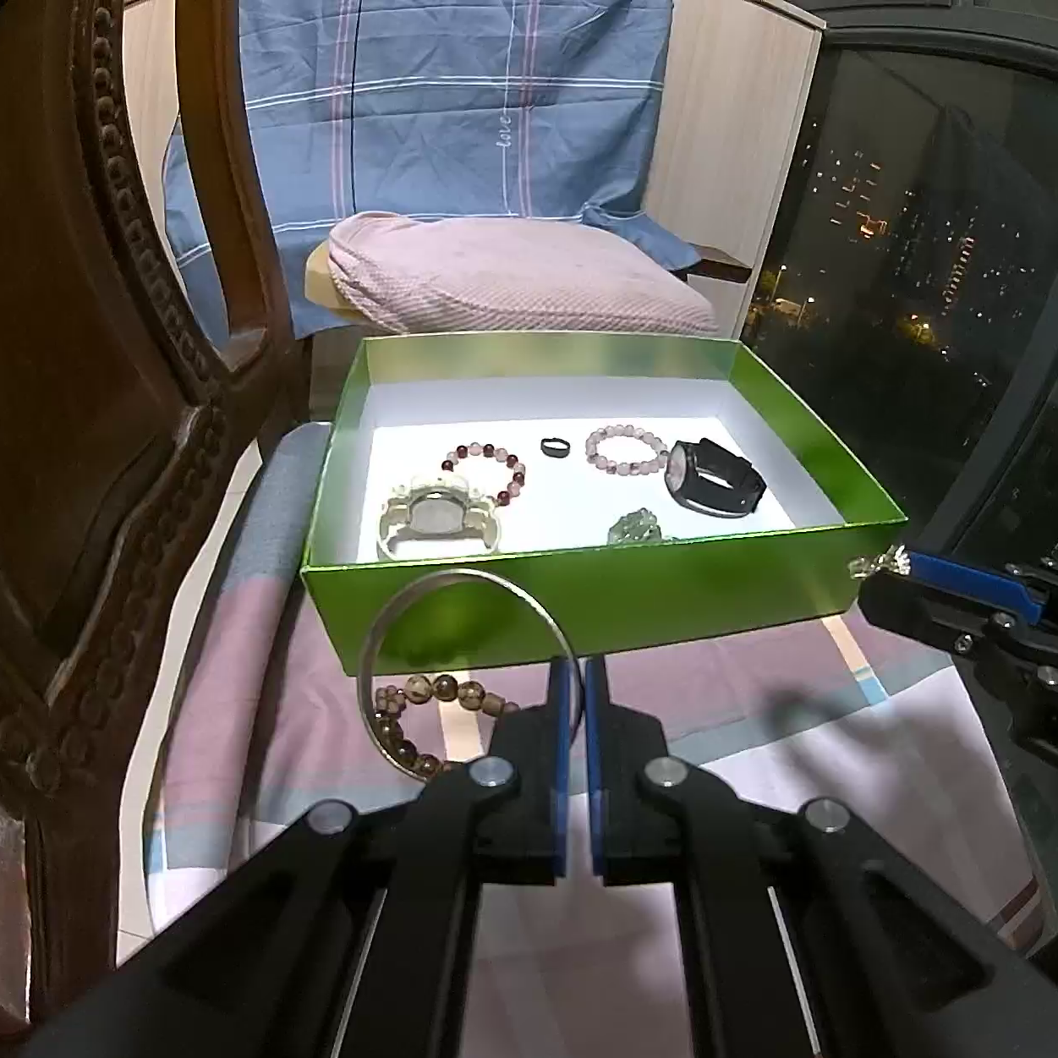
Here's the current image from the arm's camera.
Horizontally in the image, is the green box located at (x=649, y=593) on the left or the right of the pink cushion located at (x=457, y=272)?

Right

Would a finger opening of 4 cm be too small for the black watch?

Yes

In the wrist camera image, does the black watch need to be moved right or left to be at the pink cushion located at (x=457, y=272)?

Left

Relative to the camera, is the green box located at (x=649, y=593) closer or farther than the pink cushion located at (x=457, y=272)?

Closer

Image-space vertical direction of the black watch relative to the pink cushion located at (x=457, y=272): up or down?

Down

